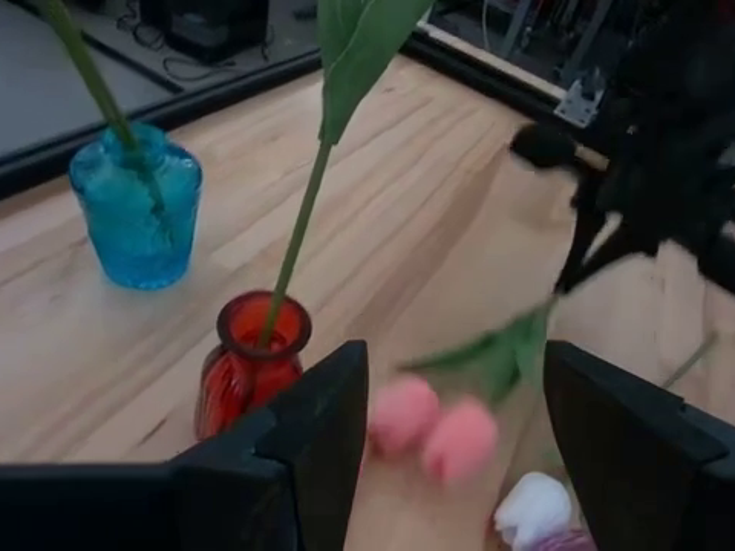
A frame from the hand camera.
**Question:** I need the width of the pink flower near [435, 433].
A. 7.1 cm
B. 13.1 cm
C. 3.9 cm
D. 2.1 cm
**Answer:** C

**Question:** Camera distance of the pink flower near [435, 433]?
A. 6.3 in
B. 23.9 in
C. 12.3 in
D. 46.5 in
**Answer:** C

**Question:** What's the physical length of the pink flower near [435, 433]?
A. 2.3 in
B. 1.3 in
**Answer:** A

